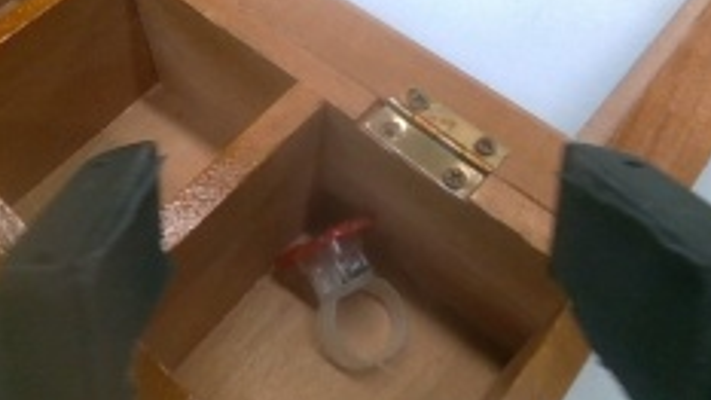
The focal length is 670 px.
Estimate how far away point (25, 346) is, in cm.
6.2
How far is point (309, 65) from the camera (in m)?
0.14
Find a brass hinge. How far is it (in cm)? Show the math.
Position in the image: (413, 123)
Opposite edges: (381, 102), (486, 175)
Span in the image = √((486 − 381)² + (175 − 102)²) = 128 px
Physical span ≈ 2.5 cm
Depth = focal length × physical span ÷ span in the image = 670 × 2.5 ÷ 128 = 13.1 cm
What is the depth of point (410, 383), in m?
0.15
